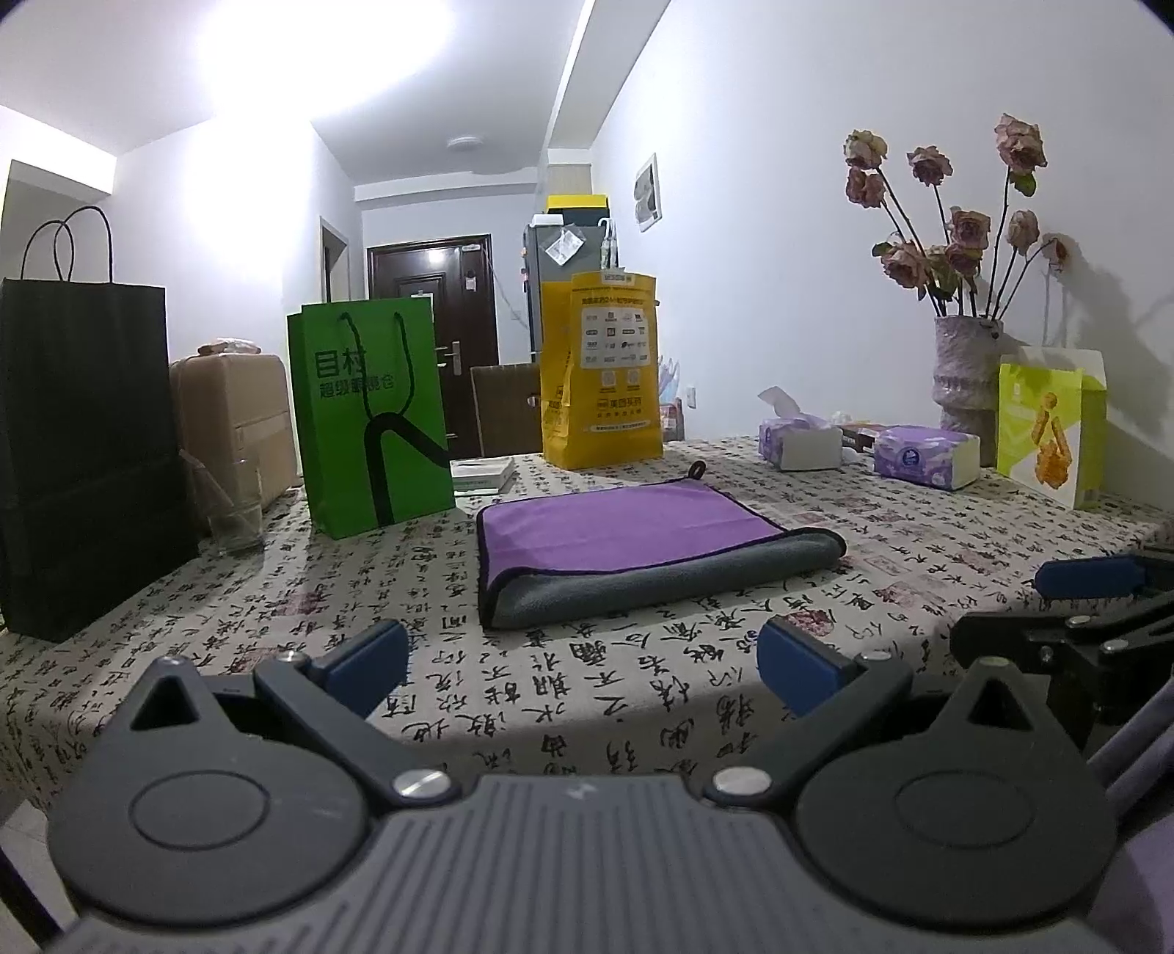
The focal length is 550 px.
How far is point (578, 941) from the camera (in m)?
0.04
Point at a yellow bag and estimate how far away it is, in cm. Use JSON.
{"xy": [601, 402], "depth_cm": 85.8}
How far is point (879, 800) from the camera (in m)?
0.05
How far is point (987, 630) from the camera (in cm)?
13.4
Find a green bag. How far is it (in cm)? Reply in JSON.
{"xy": [368, 409], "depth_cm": 60.3}
